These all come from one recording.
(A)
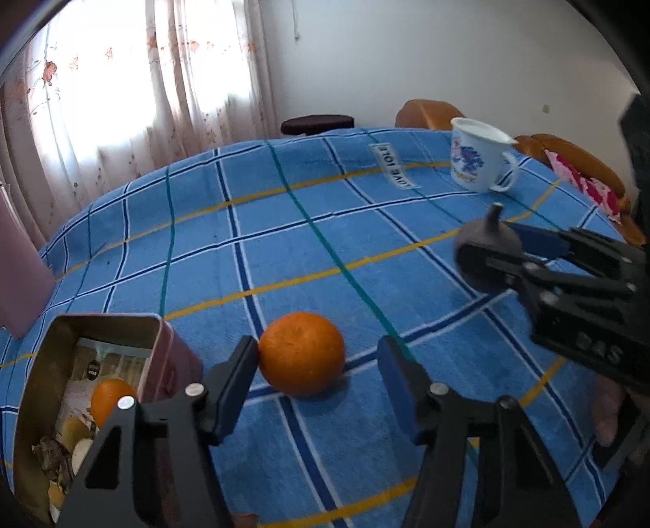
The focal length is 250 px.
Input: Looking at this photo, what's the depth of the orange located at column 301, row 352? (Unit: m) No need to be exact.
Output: 0.11 meters
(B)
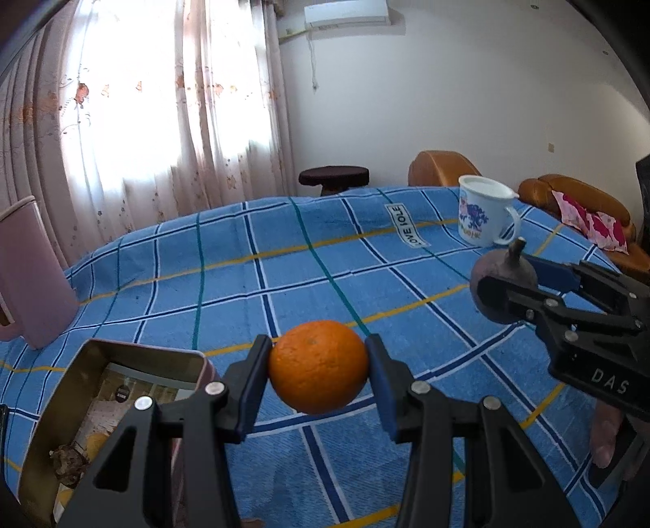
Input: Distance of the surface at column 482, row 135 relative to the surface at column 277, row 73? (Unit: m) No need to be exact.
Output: 2.04 meters
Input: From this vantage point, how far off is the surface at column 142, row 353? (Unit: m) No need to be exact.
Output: 0.15 meters
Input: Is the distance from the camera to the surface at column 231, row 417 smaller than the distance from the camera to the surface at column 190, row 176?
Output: yes
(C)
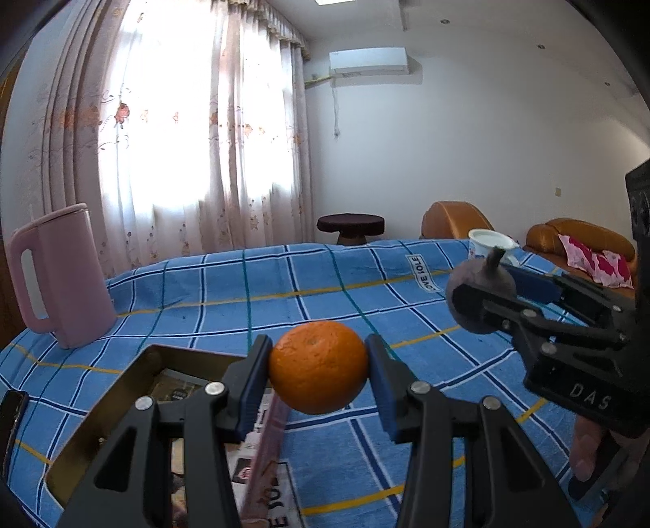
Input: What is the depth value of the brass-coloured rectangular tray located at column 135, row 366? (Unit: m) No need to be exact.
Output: 0.18 meters
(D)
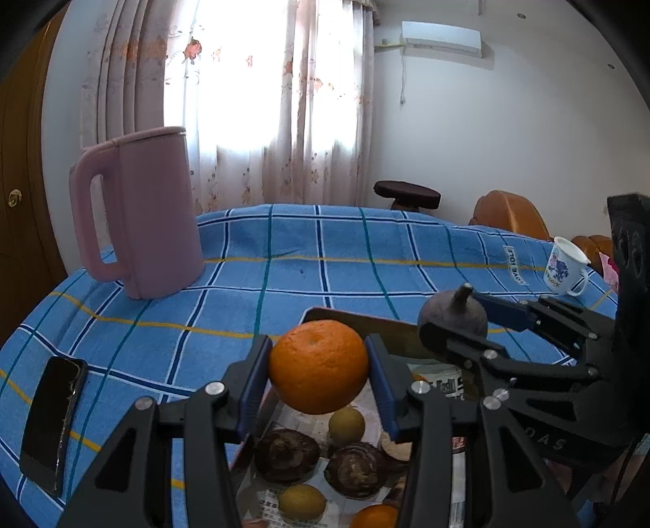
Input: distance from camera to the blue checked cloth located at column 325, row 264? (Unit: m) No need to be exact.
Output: 0.36 meters
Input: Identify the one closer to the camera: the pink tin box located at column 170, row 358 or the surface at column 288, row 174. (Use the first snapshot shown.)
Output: the pink tin box located at column 170, row 358
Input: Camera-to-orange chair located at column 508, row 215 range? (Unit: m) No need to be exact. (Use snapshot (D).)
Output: 1.07 meters
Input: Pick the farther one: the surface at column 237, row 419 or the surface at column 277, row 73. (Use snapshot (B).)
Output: the surface at column 277, row 73
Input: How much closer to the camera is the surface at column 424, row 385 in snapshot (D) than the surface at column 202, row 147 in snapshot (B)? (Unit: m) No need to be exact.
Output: 1.11 meters
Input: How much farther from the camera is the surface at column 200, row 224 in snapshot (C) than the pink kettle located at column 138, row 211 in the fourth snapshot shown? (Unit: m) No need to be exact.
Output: 1.05 meters
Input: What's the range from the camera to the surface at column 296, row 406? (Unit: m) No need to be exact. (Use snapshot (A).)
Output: 0.12 meters
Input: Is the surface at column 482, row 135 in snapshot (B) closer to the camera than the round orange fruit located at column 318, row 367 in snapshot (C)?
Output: no
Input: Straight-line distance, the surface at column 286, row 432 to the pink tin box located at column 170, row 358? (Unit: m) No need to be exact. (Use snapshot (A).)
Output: 0.07 meters
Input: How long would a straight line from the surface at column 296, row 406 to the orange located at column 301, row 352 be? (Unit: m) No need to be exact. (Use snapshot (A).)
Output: 0.04 meters
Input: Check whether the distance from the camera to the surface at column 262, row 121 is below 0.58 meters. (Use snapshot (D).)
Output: no
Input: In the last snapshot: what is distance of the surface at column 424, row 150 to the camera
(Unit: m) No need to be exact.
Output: 2.07 meters
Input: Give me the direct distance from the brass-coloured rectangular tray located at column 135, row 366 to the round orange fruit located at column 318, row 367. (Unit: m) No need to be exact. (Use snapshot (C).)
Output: 0.20 meters
